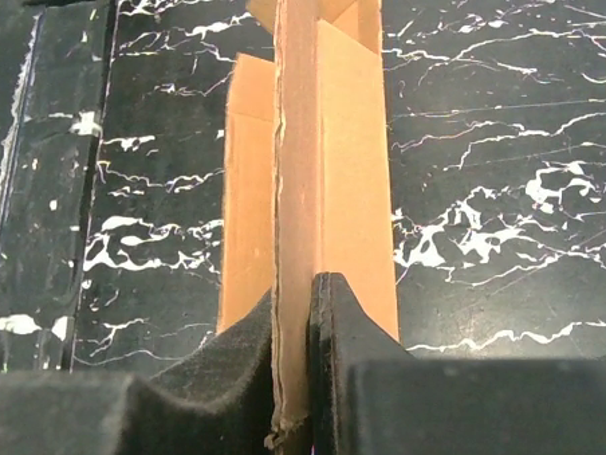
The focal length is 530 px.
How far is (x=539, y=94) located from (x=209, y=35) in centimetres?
25.6

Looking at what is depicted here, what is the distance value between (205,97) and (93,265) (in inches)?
5.83

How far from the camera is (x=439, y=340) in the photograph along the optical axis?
318mm

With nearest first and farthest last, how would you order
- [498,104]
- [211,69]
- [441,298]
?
[441,298] < [498,104] < [211,69]

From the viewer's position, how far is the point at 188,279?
1.194ft

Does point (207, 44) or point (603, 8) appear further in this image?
point (207, 44)

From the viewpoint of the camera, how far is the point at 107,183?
401 mm

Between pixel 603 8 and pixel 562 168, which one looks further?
pixel 603 8

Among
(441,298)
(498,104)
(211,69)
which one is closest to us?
(441,298)

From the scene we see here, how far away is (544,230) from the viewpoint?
1.065 feet

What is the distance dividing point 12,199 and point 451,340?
0.342m

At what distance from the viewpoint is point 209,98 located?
15.99 inches

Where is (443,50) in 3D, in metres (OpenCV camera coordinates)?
(0.103, -0.129, 0.379)

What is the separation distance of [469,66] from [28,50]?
36.3cm

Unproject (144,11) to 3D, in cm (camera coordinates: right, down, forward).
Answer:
(-13.2, -18.0, 44.7)

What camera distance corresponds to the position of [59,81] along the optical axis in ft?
1.464

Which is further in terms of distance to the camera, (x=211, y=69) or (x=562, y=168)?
(x=211, y=69)

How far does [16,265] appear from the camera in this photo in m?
0.398

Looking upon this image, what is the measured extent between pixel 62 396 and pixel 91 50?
472 mm

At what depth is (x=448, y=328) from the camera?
1.046ft

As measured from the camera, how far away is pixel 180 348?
13.77 inches

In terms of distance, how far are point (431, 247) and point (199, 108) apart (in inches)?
8.01

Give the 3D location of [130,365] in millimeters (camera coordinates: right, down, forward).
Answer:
(-113, 91, 353)
